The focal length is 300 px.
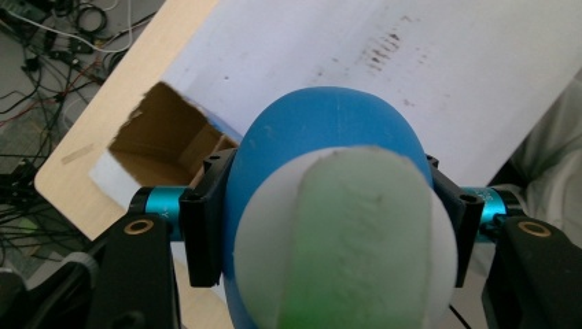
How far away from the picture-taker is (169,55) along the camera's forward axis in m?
0.504

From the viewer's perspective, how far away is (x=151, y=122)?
357 millimetres

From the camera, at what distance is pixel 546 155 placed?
1.789 ft

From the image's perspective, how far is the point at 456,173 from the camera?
1.416 ft

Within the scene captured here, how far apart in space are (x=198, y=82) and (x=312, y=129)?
17.41 inches

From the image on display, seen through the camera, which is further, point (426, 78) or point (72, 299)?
point (426, 78)

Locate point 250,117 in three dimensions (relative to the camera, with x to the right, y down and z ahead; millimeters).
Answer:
(-64, -75, 469)

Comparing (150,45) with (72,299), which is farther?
(150,45)

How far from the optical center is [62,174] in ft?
1.693

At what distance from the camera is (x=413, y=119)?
44.1 centimetres

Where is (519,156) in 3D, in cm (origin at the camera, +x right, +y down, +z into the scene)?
(44.4, -1.5, 57.5)

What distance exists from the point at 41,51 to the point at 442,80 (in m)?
1.523

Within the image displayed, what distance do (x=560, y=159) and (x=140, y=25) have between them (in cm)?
139.6

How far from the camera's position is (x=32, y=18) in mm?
1241

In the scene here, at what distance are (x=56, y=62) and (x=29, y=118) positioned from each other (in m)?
0.259

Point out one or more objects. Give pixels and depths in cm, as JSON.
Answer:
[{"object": "white cap", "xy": [357, 232], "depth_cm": 5.9}]

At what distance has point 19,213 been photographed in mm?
1157

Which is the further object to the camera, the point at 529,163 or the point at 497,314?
the point at 529,163
